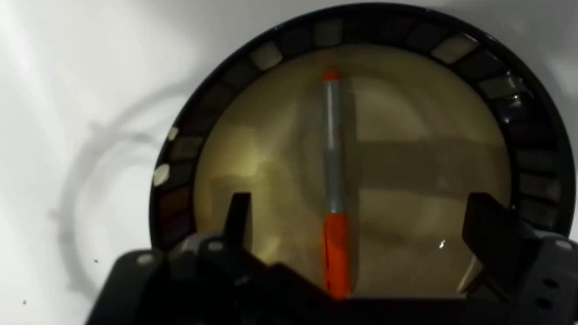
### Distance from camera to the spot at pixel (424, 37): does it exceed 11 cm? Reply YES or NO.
YES

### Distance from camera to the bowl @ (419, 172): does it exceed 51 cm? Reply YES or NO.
NO

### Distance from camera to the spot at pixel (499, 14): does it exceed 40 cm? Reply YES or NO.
NO

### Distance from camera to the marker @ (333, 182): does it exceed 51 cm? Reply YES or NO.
NO

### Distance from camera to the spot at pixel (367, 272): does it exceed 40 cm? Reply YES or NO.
NO

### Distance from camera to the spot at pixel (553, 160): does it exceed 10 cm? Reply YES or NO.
YES

